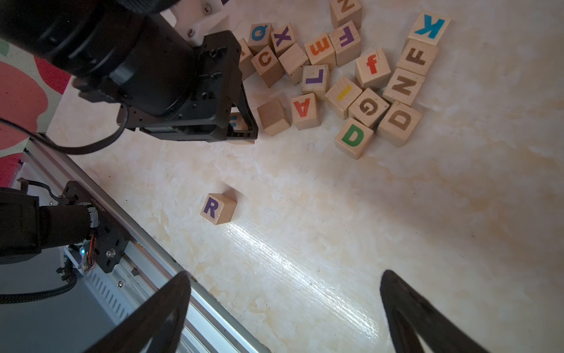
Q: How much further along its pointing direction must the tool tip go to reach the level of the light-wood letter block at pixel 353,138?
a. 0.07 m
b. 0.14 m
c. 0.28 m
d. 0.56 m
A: b
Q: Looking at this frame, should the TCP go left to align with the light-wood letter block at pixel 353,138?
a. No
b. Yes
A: a
